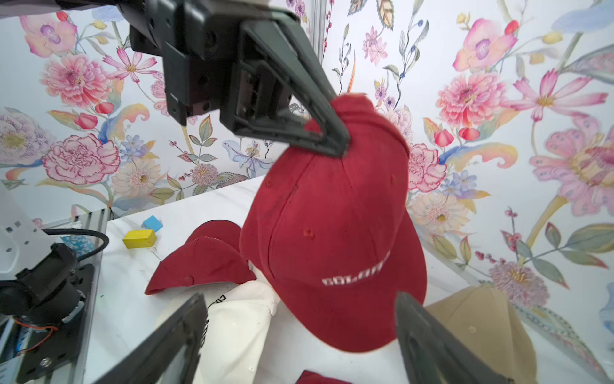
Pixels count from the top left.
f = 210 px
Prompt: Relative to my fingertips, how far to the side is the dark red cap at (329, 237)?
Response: Right 0.017 m

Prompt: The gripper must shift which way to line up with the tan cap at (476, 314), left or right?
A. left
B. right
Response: B

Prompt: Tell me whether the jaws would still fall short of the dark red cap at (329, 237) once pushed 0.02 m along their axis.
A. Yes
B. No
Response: A

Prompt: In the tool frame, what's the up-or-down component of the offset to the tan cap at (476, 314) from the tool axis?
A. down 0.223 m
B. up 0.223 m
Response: A

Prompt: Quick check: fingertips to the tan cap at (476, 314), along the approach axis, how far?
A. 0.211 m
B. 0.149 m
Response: B

